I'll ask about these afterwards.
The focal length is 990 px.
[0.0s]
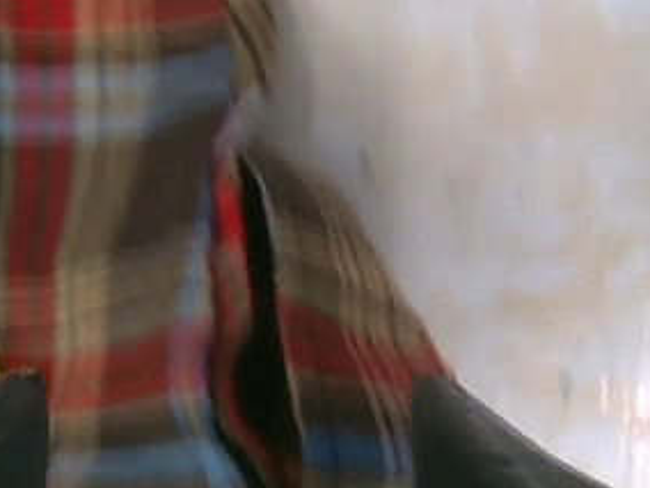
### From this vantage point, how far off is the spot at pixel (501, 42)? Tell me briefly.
Somewhere near 28.5 cm.

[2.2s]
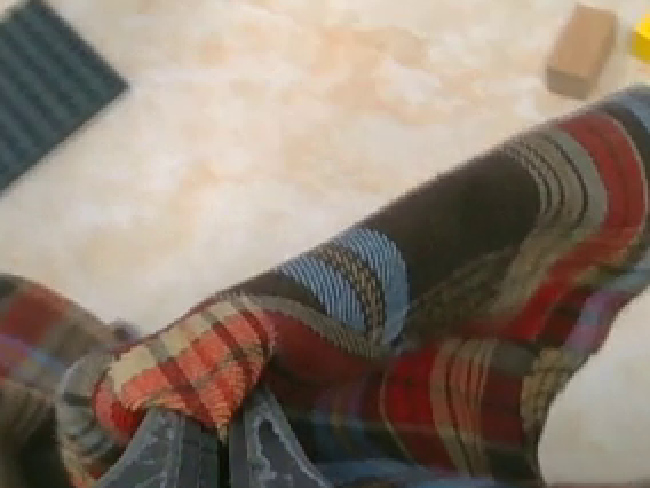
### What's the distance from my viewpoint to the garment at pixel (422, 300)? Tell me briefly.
Around 16.8 cm.

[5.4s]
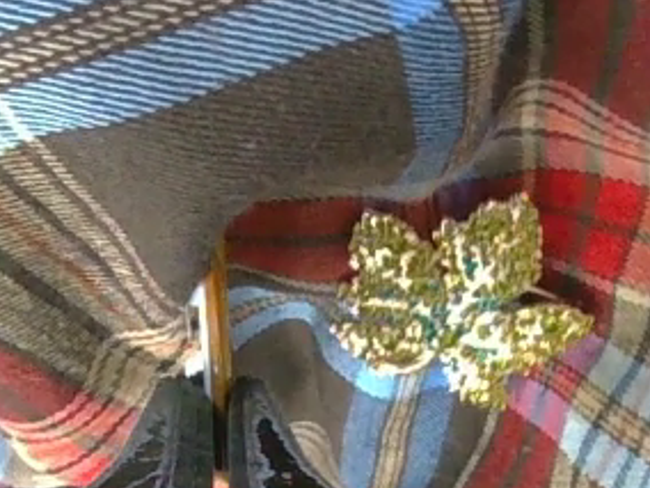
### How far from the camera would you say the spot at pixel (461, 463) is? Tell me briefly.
Depth: 19.0 cm.

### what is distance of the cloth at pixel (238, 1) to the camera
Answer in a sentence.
That's 10.6 cm.

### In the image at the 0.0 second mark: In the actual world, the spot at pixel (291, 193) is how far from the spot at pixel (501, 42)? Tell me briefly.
Just about 9.4 cm.

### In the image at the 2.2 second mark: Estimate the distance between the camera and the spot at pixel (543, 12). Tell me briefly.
Somewhere near 65.5 cm.

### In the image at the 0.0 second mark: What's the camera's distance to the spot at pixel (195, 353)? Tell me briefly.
21.1 cm or so.

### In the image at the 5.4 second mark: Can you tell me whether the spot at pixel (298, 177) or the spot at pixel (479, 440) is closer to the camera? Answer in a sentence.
The spot at pixel (298, 177) is closer to the camera.

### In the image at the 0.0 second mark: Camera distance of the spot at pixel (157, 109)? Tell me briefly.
27.8 cm from the camera.

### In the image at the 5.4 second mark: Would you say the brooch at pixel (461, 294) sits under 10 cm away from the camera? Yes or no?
no

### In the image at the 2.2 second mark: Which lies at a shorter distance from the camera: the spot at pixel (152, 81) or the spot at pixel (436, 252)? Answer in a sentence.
The closer one is the spot at pixel (436, 252).

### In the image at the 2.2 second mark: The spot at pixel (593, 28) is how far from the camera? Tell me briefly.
About 61.7 cm from the camera.

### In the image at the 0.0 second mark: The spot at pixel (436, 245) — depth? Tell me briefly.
About 28.7 cm.

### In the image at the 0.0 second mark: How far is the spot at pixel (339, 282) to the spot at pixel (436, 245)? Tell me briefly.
Close to 8.4 cm.

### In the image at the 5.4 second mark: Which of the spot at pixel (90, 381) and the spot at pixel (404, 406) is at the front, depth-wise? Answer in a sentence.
The spot at pixel (90, 381) is closest.

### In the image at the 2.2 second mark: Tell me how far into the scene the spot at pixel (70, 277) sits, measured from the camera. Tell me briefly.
63.0 cm, roughly.

